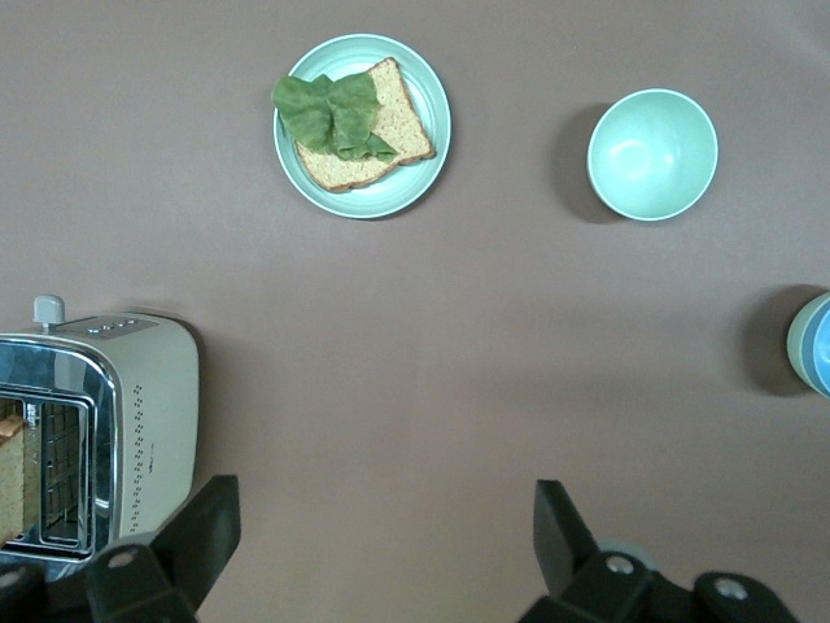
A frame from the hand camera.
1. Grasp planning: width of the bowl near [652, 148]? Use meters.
0.133
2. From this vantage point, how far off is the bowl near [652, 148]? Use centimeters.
56.9
